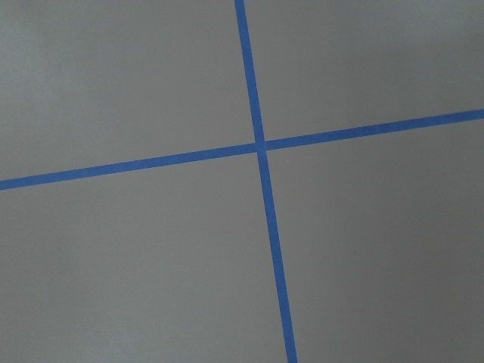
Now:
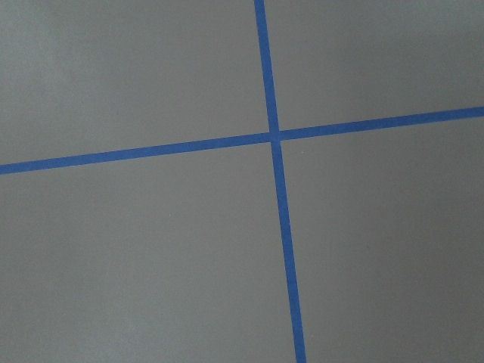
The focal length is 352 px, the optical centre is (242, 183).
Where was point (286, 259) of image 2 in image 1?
[275, 266]
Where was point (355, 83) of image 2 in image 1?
[337, 93]
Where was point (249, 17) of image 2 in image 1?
[233, 32]
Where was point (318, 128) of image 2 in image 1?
[302, 138]
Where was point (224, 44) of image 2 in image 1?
[209, 58]
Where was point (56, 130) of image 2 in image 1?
[48, 146]
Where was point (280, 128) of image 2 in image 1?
[266, 139]
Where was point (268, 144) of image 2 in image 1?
[255, 154]
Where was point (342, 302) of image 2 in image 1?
[331, 306]
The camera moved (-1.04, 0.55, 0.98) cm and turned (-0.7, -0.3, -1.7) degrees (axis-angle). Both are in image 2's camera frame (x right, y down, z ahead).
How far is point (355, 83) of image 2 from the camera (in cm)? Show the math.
In image 1: (337, 93)
Lens distortion: small
With the camera's turn undone = (337, 93) rotated by (0.7, 0.3, 1.7) degrees = (342, 91)
Disparity in x = 342 − 355 = -13 px
Pixels from centre = 342 − 242 = 100 px
Depth = (focal length × move right − pixels from centre × move ahead) ÷ disparity = (352 × (-1.04) − 100 × 0.98) ÷ (-13) = (-366.08 − 98) ÷ (-13) = -464.08 ÷ (-13) = 35.7 cm
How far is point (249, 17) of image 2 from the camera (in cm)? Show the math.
In image 1: (233, 32)
Lens distortion: small
With the camera's turn undone = (233, 32) rotated by (0.7, 0.3, 1.7) degrees = (239, 27)
Disparity in x = 239 − 249 = -10 px
Pixels from centre = 239 − 242 = -3 px
Depth = (focal length × move right − pixels from centre × move ahead) ÷ disparity = (352 × (-1.04) − (-3) × 0.98) ÷ (-10) = (-366.08 − (-2.94)) ÷ (-10) = -363.14 ÷ (-10) = 36.3 cm
